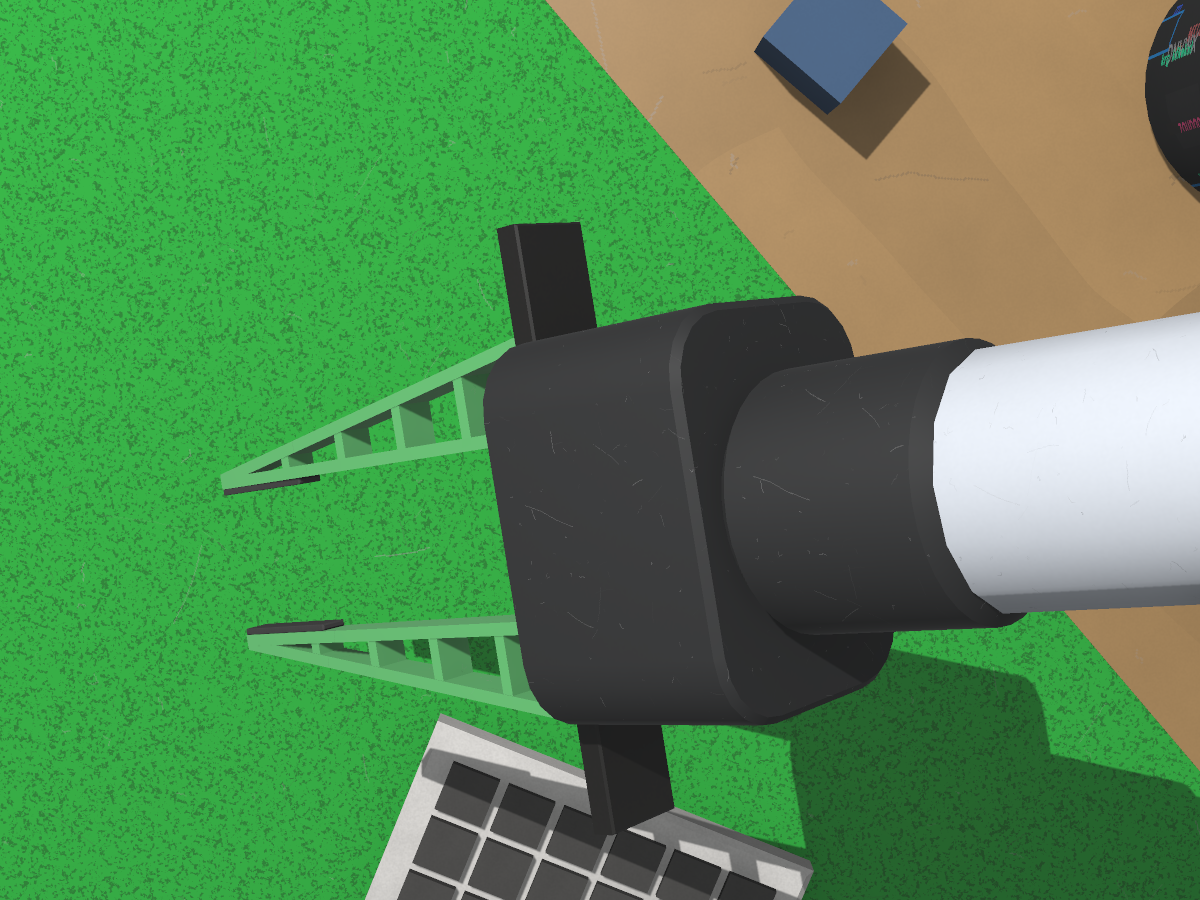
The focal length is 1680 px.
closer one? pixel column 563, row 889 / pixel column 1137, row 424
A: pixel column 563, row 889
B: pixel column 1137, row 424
B
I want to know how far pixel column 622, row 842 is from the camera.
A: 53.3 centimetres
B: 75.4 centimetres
A
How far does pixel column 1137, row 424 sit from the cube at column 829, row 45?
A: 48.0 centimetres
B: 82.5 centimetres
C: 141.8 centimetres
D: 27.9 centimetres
D
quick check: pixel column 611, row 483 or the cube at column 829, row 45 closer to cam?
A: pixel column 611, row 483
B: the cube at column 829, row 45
A
